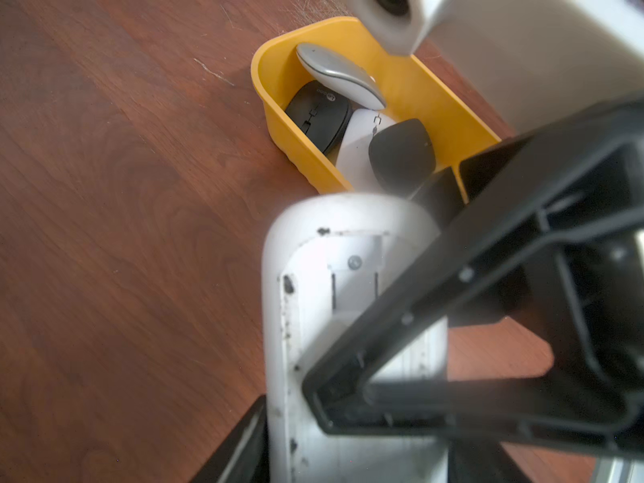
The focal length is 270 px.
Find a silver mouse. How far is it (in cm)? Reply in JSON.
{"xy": [339, 75], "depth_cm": 25.5}
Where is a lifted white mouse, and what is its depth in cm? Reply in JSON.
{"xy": [347, 293], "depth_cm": 7.7}
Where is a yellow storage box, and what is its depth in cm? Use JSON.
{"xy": [419, 87], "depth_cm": 31.6}
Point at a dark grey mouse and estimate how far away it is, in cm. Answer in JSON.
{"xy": [399, 157], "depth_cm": 28.1}
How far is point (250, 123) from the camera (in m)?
0.287
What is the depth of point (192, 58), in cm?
30.1
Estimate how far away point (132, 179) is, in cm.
23.8
